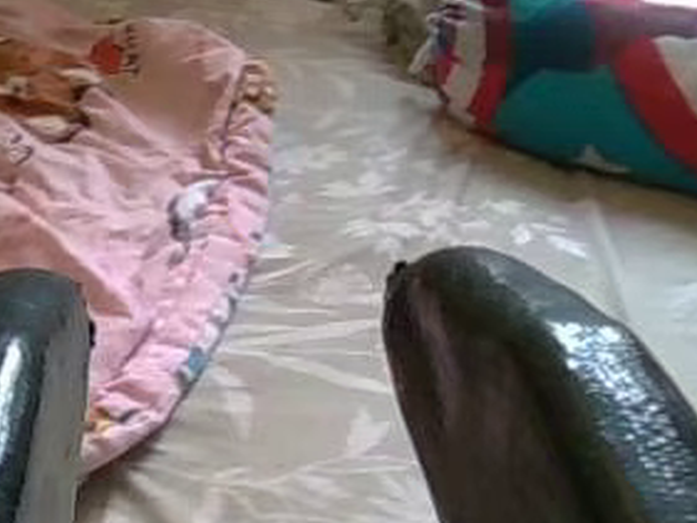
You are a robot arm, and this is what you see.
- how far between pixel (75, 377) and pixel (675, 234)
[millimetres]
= 928
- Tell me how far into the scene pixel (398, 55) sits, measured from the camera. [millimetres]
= 1256
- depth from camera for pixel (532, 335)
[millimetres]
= 75
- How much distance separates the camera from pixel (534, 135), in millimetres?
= 1047
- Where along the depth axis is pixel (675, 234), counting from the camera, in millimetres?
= 956
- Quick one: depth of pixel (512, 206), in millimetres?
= 963
